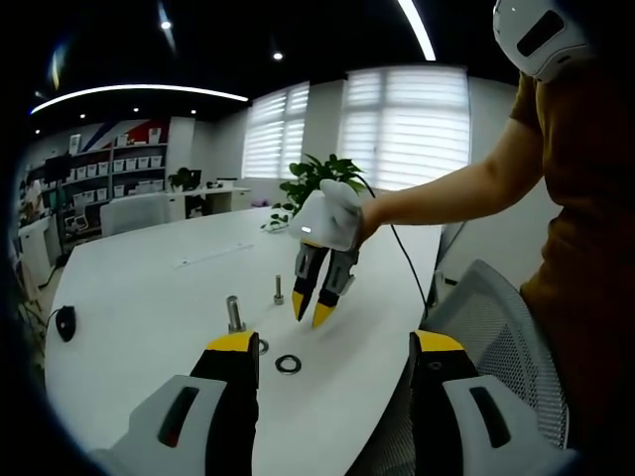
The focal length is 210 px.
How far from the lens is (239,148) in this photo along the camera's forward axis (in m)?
3.85

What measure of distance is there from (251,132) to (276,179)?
4.452 ft

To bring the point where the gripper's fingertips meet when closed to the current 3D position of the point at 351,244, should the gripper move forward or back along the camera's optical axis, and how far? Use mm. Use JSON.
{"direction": "forward", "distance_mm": 130}

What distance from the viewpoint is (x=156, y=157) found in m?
2.83

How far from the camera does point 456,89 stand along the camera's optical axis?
5.327ft

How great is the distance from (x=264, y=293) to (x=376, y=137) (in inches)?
99.74

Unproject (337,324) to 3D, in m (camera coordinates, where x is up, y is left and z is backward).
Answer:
(-0.144, -0.021, -0.353)

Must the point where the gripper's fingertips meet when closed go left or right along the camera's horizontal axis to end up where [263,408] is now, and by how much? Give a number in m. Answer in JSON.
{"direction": "left", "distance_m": 0.076}

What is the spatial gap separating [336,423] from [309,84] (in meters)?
3.84

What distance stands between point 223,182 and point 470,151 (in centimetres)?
354.4

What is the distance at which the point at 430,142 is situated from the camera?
6.609 feet

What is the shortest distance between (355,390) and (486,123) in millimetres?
2658

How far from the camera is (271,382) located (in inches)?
8.65

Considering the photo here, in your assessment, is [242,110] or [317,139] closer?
[317,139]

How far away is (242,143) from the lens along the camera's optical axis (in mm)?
3790

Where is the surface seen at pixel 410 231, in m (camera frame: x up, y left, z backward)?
(0.071, -0.500, -1.179)

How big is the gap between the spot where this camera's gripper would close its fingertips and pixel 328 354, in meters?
0.20

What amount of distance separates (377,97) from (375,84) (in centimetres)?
22.3

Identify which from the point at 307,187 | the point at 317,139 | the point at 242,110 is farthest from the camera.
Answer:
the point at 242,110

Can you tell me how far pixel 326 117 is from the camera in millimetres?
2642

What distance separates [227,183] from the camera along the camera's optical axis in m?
3.17

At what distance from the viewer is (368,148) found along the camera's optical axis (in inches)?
96.59

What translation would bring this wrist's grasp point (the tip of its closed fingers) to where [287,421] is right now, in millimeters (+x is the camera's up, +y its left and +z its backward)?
(-138, 46, -51)

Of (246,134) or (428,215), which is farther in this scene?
(246,134)

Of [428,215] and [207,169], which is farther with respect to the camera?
[207,169]

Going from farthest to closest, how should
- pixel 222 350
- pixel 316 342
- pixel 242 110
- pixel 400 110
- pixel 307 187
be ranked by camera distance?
1. pixel 242 110
2. pixel 400 110
3. pixel 307 187
4. pixel 316 342
5. pixel 222 350

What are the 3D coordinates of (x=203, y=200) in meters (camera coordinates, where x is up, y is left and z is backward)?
(0.610, 1.743, -2.593)
